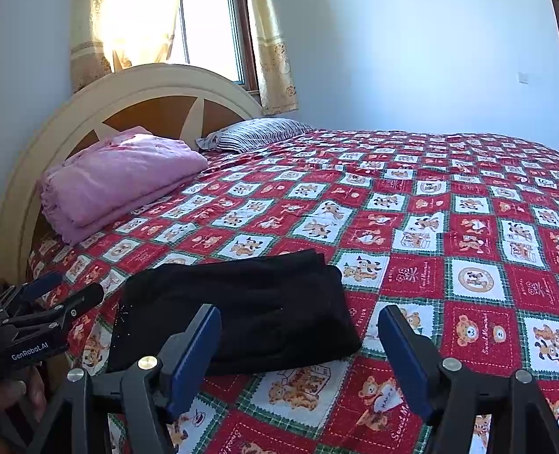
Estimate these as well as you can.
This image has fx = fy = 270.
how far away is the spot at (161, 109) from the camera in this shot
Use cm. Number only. 114.7
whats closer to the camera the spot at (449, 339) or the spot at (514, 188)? spot at (449, 339)
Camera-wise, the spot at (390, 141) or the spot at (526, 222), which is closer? spot at (526, 222)
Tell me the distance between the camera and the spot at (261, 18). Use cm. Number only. 154.6
